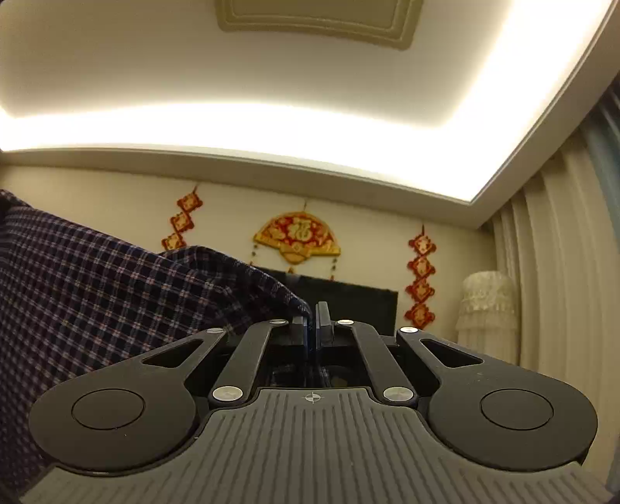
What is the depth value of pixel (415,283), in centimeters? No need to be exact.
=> About 240 cm.
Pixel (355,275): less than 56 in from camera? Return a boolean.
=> False
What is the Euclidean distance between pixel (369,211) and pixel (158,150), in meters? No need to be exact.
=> About 2.09 m.
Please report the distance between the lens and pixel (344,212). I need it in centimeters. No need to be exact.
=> About 264 cm.
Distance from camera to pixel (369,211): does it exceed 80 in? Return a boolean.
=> True
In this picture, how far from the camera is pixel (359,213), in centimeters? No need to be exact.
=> About 265 cm.
